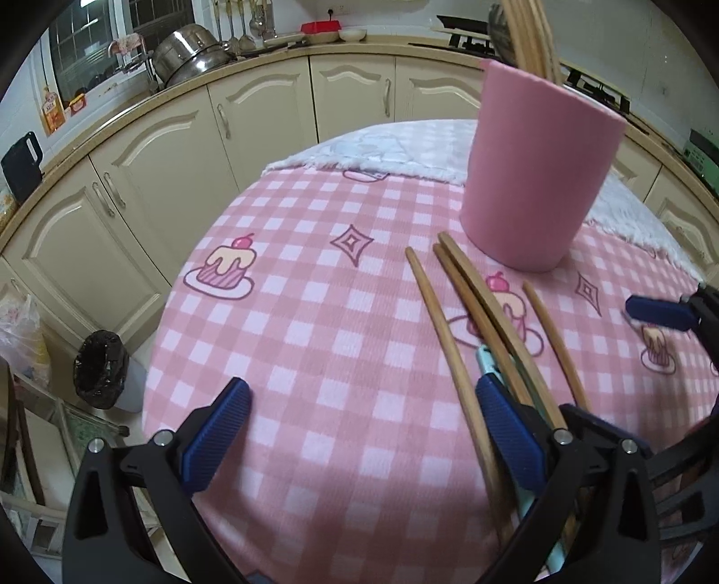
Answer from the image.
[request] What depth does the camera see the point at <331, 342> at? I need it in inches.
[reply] roughly 5.0 in
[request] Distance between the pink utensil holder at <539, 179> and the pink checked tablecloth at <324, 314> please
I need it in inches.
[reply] roughly 4.9 in
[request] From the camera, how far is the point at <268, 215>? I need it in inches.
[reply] roughly 7.2 in
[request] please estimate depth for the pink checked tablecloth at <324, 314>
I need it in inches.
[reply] roughly 5.3 in
